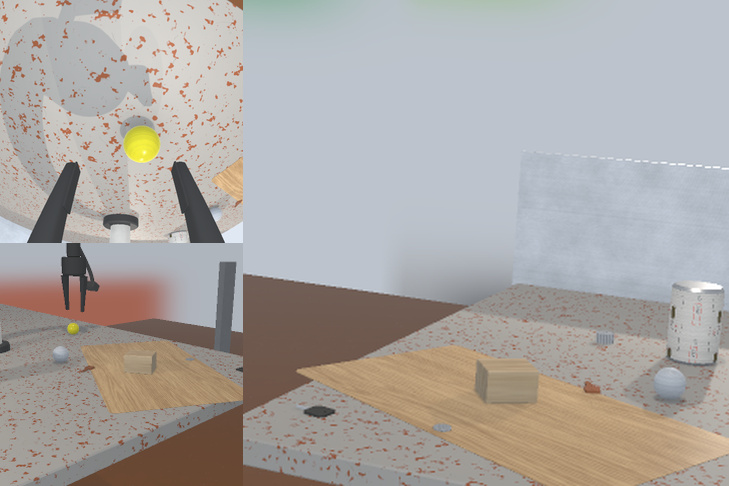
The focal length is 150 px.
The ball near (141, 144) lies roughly 4.6 centimeters from the fingertips.
